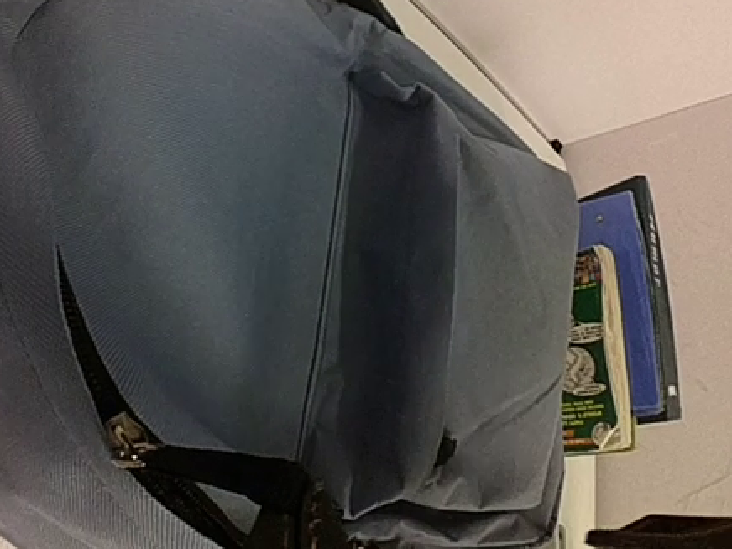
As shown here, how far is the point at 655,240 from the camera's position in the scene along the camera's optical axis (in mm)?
587

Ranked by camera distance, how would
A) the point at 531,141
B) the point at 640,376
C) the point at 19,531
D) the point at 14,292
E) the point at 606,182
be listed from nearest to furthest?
1. the point at 14,292
2. the point at 19,531
3. the point at 640,376
4. the point at 531,141
5. the point at 606,182

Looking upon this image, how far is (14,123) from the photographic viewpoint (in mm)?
141

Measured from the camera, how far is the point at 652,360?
52.7 centimetres

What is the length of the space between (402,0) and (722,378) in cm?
73.3

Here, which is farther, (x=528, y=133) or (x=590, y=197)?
(x=528, y=133)

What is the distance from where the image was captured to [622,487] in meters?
0.838

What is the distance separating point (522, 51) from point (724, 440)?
671 millimetres

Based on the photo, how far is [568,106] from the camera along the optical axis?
0.897m

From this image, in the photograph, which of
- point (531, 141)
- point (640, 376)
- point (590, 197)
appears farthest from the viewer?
point (531, 141)

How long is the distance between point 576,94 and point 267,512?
917 millimetres

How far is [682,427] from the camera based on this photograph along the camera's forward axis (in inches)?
31.62

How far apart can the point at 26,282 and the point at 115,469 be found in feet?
0.188

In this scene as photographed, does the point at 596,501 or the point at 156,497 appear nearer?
the point at 156,497

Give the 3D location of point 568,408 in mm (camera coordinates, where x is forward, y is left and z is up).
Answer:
(528, -198, -132)

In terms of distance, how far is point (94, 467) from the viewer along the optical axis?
0.142m

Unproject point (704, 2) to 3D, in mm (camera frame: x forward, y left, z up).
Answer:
(633, -478, 355)

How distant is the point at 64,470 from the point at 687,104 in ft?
3.453

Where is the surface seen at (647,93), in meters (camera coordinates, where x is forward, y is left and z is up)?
(0.852, -0.480, 0.290)

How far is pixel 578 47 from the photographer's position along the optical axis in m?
0.744

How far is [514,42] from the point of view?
738 mm

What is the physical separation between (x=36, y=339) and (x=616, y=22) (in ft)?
2.601

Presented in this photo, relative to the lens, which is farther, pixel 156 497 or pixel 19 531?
pixel 19 531
